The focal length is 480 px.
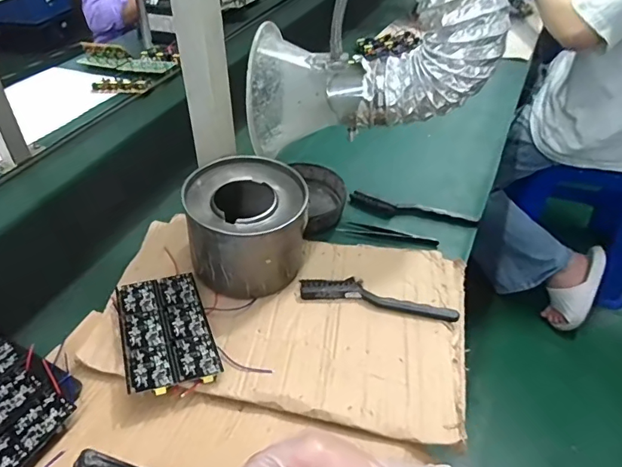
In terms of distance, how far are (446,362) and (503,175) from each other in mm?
1072

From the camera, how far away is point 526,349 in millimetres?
1357

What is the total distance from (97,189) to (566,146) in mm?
1121

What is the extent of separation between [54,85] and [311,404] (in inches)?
38.45

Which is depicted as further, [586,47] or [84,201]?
[586,47]

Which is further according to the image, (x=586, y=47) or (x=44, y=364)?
(x=586, y=47)

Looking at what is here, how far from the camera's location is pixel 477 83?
0.54 metres

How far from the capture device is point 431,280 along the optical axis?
0.59 meters

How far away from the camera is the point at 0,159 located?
0.80 meters

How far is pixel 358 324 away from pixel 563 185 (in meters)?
1.30

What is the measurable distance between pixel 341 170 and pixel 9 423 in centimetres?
58.9

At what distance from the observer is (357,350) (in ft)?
1.68

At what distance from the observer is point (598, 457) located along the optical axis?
4.025 feet

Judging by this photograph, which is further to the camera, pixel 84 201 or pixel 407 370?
pixel 84 201

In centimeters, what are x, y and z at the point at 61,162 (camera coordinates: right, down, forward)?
(-46.8, -13.2, 83.7)

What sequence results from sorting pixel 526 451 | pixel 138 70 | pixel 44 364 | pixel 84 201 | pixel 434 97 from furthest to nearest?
pixel 526 451, pixel 138 70, pixel 84 201, pixel 434 97, pixel 44 364

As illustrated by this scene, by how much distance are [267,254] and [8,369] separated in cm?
29.4

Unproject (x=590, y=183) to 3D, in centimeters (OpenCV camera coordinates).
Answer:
(79.1, -14.6, 149.9)

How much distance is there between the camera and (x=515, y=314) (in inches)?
59.09

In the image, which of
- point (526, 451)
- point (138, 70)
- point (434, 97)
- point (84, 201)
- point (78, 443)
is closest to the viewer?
point (78, 443)

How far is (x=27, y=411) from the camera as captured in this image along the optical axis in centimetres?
42.0

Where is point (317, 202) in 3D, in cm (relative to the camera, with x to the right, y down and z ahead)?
(0.7, -4.6, 70.8)

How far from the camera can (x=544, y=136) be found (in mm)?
1299
